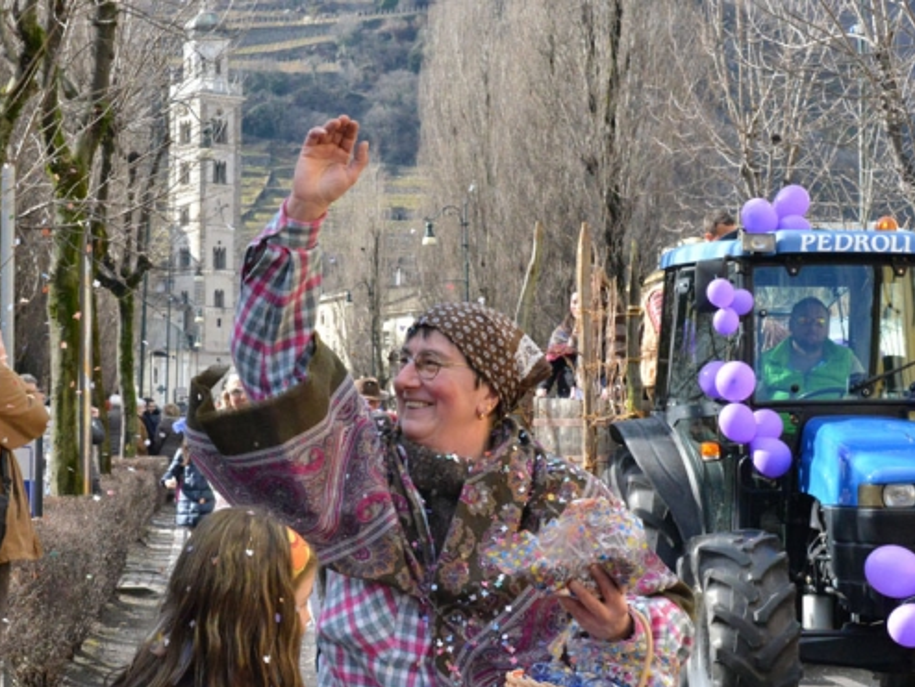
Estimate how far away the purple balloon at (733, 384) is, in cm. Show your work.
Edge pixels: (736, 360), (736, 402)
Physical size ≈ 20.6 cm
Size in pixels = 402 - 360 = 42 px
Focal length ≈ 1880 px
Depth = focal length × physical size / size in pixels = 1880 × 20.6 / 42 = 922.1 cm
